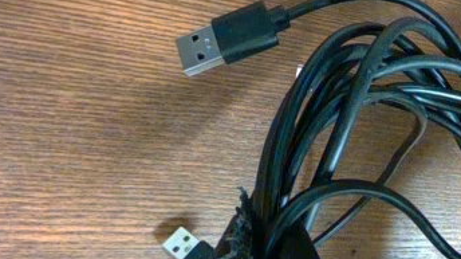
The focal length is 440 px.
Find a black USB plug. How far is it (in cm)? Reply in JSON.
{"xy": [240, 35], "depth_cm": 14.0}
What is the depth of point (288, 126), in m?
0.11
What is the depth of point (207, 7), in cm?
19.9
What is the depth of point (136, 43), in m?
0.19
